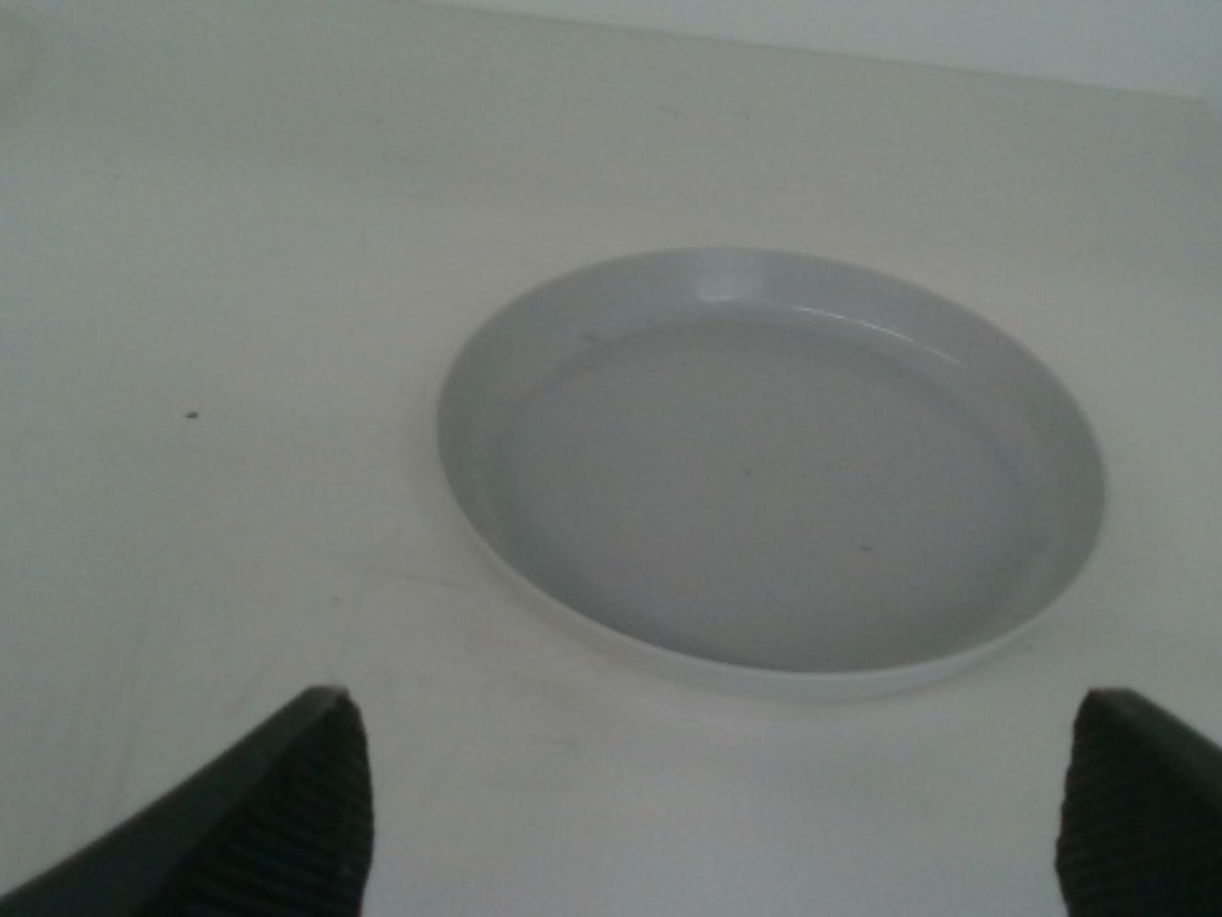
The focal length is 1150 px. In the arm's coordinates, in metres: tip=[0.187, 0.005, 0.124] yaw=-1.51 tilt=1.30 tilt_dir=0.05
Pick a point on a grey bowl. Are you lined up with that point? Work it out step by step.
Grey bowl: at (772, 459)
Spot straight below the gripper: below the image
Gap right in the image ≈ 0.029 m
Gap up in the image ≈ 0.193 m
Image right, in the arm's axes = (cos(yaw), sin(yaw)) = (cos(-1.51), sin(-1.51)) = (0.061, -0.998)
Image up, in the arm's axes = (-sin(yaw), cos(yaw)) = (0.998, 0.061)
Move = gap right × image right + gap up × image up = 0.029 × (0.061, -0.998) + 0.193 × (0.998, 0.061) = (0.194, -0.017) m
New position = tip + move = (0.187, 0.005) + (0.194, -0.017) = (0.381, -0.012) m
Length of the move = √(0.194² + (-0.017)²) = 0.195 m
Lined up (within 0.02 m)? 0.195 ≥ 0.02, so no
